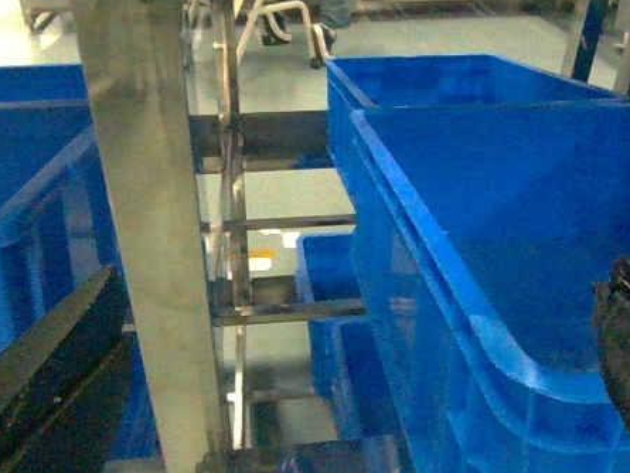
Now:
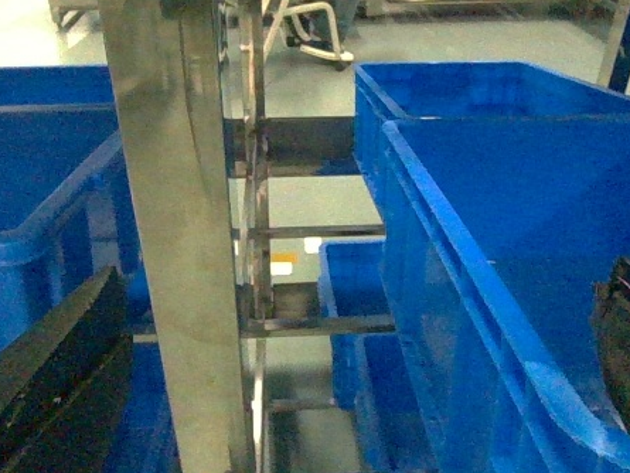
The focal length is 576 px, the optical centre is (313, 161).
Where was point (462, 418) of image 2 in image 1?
[423, 380]
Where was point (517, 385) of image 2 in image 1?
[466, 339]
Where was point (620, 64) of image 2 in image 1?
[582, 54]
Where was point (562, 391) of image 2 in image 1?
[501, 338]
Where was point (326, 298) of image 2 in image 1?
[303, 289]
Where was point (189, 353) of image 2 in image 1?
[162, 321]
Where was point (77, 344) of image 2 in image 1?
on the gripper
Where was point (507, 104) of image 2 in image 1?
[475, 95]
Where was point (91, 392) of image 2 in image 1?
on the gripper
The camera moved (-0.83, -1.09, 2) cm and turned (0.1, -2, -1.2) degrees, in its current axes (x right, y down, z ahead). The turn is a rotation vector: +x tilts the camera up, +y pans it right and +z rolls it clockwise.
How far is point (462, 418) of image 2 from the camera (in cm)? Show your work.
Same point in image 1: (423, 380)
Lens distortion: small
With the camera's turn undone = (423, 380) rotated by (-0.1, 2, 1.2) degrees = (439, 385)
Parallax in y = 385 - 418 = -33 px
Pixels from centre = 385 - 161 = 224 px
Depth = (focal length · move down - pixels from centre · move ahead) / parallax = (576 · (-1.09) - 224 · 2) / (-33) = (-627.84 - 448) / (-33) = -1075.84 / (-33) = 32.6 cm
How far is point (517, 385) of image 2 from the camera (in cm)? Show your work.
Same point in image 1: (466, 339)
Lens distortion: small
With the camera's turn undone = (466, 339) rotated by (-0.1, 2, 1.2) degrees = (484, 345)
Parallax in y = 345 - 385 = -40 px
Pixels from centre = 345 - 161 = 184 px
Depth = (focal length · move down - pixels from centre · move ahead) / parallax = (576 · (-1.09) - 184 · 2) / (-40) = (-627.84 - 368) / (-40) = -995.84 / (-40) = 24.9 cm
